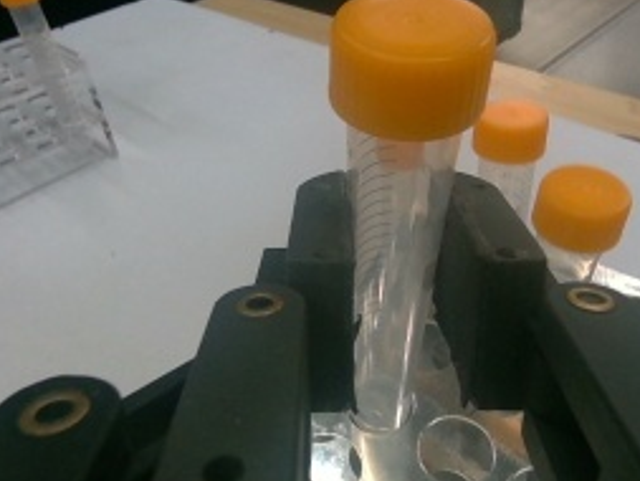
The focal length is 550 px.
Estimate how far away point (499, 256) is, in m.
0.076
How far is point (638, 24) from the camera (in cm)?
238.0
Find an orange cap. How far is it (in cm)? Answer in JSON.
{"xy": [583, 203], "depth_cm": 12.5}
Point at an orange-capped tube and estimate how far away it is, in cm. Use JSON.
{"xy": [512, 125], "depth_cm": 15.3}
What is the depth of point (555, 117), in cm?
40.4
